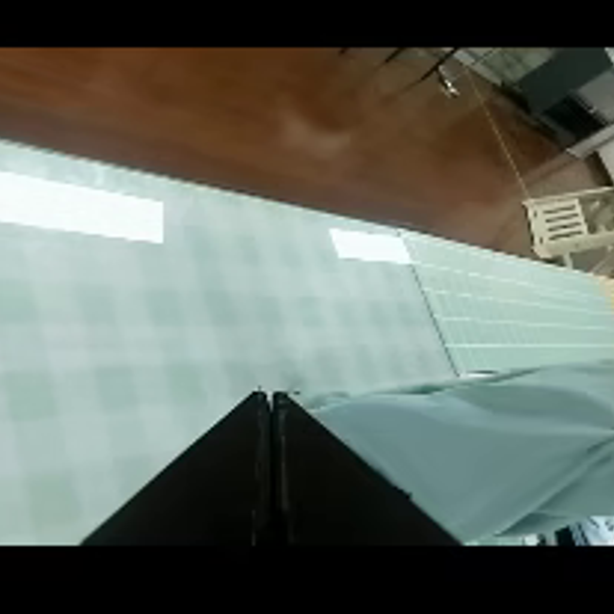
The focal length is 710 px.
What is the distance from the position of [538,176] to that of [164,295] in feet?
17.155

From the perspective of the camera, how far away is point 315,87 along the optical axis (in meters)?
3.305

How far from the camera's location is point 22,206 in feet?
1.944

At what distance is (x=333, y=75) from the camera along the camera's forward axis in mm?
3517

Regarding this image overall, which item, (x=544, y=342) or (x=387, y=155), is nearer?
(x=544, y=342)

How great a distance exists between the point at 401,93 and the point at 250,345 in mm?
3647

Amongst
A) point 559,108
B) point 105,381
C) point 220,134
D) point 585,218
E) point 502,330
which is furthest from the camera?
point 559,108

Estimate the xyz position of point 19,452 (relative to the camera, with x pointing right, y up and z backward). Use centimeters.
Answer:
(-20.3, -10.3, -49.6)

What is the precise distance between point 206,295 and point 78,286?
15.2 centimetres

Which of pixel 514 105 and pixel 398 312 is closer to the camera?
pixel 398 312

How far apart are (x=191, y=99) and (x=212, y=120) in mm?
103

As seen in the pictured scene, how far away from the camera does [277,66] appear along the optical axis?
3.121m

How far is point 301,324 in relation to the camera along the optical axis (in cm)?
82.6

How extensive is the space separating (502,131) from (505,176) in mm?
568

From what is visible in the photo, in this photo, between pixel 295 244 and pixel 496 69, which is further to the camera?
pixel 496 69

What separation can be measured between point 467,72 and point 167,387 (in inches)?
201.54

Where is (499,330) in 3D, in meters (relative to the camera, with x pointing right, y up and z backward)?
(0.342, -0.042, -1.281)

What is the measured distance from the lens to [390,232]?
1.118m

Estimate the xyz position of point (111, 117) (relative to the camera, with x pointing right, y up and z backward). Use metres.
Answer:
(-0.598, 0.581, -2.157)

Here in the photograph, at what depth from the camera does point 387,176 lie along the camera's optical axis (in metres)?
3.441

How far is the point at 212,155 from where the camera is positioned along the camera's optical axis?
2.455 metres

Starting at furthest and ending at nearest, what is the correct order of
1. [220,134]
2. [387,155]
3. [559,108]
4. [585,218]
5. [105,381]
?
[559,108]
[585,218]
[387,155]
[220,134]
[105,381]

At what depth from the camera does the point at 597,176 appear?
6.625 meters
